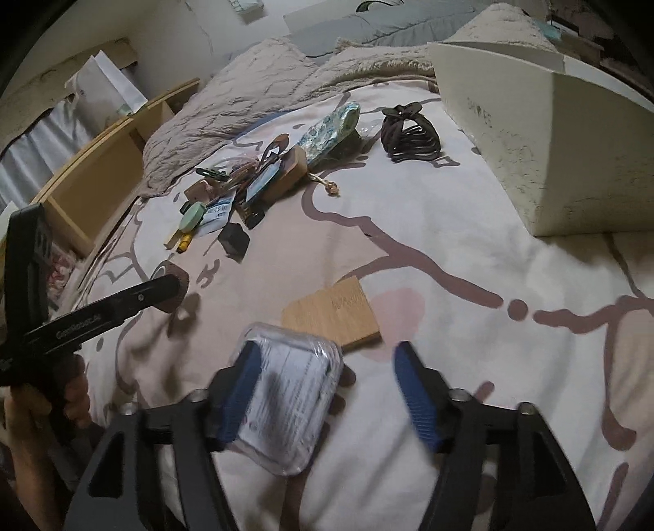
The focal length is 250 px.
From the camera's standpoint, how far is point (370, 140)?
28.3 centimetres

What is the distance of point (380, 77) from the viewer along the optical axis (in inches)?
14.66

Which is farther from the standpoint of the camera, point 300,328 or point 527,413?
point 300,328

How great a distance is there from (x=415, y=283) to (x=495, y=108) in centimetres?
15.8

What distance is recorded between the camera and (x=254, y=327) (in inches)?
5.92

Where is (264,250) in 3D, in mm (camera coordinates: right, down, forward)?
(-59, -28, 221)

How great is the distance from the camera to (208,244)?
0.917 ft

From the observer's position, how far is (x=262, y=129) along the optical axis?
46.4 centimetres

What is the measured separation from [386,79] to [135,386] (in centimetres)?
60.2

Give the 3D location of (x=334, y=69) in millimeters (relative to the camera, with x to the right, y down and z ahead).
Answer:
(13, -506, 444)

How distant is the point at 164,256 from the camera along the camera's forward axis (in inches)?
12.21

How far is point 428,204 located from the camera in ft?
0.587

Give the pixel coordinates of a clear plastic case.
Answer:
(294, 408)

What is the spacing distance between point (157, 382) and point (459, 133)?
0.411 m

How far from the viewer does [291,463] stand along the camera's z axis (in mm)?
96

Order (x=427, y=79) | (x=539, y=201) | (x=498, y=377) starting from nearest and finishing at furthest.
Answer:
(x=498, y=377) → (x=539, y=201) → (x=427, y=79)

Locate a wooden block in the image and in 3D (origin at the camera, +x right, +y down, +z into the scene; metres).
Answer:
(333, 316), at (0.002, 0.020, 0.145)

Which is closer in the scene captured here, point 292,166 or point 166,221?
point 292,166

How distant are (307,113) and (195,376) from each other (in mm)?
479
